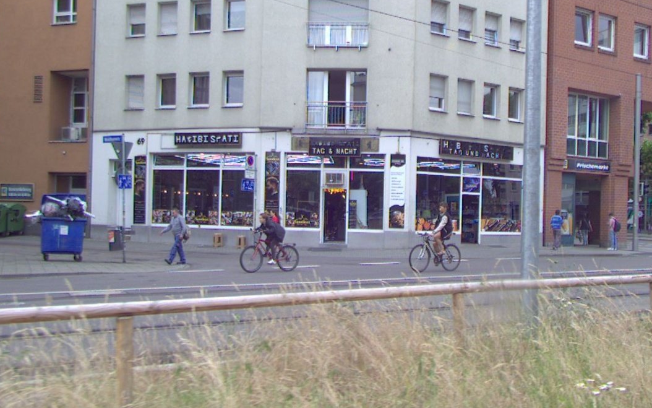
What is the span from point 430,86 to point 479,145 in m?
3.31

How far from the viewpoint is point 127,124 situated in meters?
26.5

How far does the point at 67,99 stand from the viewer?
29.4m

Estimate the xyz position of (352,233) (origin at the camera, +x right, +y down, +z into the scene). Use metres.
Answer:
(1.09, 1.13, 24.27)

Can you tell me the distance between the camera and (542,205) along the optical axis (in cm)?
2806

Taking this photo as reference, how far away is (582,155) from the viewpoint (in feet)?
97.4

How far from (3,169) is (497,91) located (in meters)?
22.8

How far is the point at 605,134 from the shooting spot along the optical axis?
30513mm

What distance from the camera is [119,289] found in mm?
10484

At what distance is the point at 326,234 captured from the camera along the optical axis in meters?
26.2

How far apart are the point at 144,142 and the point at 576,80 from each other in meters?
20.0

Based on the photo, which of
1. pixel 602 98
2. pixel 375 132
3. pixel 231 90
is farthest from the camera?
pixel 602 98

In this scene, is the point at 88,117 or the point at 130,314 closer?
the point at 130,314

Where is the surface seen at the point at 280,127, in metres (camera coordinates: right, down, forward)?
(-1.81, -2.91, 24.44)

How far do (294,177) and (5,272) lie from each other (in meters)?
18.4

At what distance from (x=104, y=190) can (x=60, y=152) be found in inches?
118

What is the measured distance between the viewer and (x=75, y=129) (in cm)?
2906

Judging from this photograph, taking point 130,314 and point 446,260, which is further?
point 446,260

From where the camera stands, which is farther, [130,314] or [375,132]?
[375,132]

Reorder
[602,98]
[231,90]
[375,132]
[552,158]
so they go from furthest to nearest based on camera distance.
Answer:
[602,98], [552,158], [231,90], [375,132]

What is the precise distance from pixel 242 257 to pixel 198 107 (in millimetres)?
9299

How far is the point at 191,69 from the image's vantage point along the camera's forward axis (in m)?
26.0

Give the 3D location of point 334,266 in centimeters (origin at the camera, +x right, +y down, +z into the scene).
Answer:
(22, 153, 1554)
